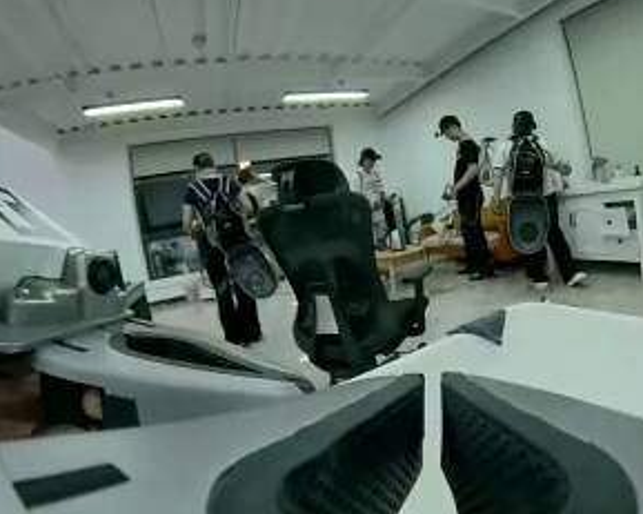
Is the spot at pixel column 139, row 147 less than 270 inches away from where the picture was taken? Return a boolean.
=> True
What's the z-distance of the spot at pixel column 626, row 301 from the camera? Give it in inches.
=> 66.0 inches.
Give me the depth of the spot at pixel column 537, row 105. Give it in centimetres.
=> The spot at pixel column 537, row 105 sits about 290.5 centimetres away.
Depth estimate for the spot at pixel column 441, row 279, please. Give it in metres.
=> About 3.439 metres from the camera.
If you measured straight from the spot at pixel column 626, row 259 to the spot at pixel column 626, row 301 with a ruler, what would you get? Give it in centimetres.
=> About 51.9 centimetres, straight-line.
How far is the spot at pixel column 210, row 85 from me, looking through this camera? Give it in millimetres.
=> Its depth is about 4043 millimetres.
